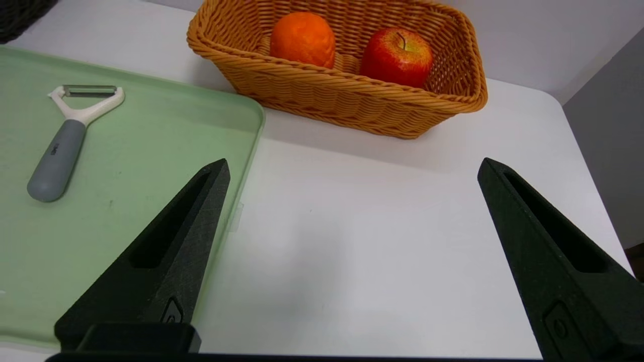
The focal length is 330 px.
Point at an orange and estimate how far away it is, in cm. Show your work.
Position in the image: (303, 36)
Edge pixels: (273, 31), (334, 43)
Size in the image = √((334 − 273)² + (43 − 31)²) = 62 px
True size ≈ 6.6 cm
Depth = focal length × true size / size in the image = 330 × 6.6 / 62 = 35.1 cm
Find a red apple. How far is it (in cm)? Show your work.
Position in the image: (396, 57)
Edge pixels: (365, 48), (431, 64)
Size in the image = √((431 − 365)² + (64 − 48)²) = 68 px
True size ≈ 7.3 cm
Depth = focal length × true size / size in the image = 330 × 7.3 / 68 = 35.4 cm
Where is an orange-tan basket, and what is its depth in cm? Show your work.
Position in the image: (343, 98)
Edge pixels: (220, 69), (482, 69)
Size in the image = 482 − 220 = 262 px
True size ≈ 26.3 cm
Depth = focal length × true size / size in the image = 330 × 26.3 / 262 = 33.1 cm
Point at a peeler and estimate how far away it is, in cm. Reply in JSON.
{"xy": [52, 172], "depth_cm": 26.9}
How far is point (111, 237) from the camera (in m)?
0.266
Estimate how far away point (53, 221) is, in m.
0.265
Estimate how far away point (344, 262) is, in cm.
28.7
